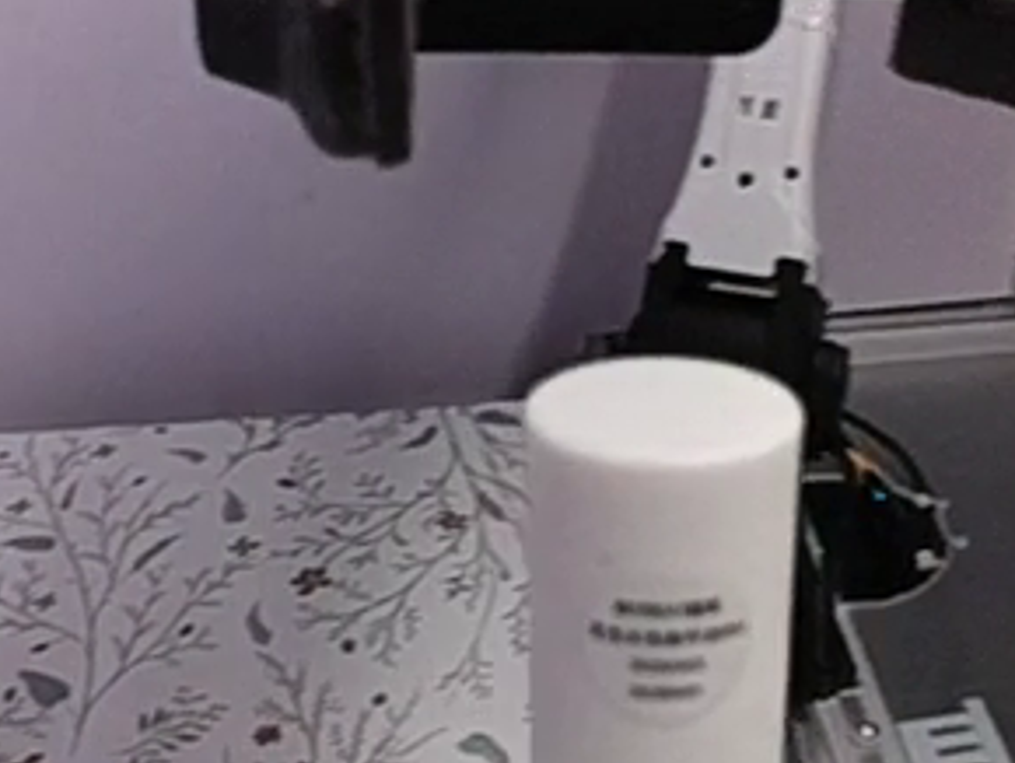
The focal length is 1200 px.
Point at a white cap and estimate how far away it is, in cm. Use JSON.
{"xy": [666, 463], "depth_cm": 5.9}
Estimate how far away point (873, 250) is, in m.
0.74
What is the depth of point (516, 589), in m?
0.53
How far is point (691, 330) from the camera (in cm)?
45.2
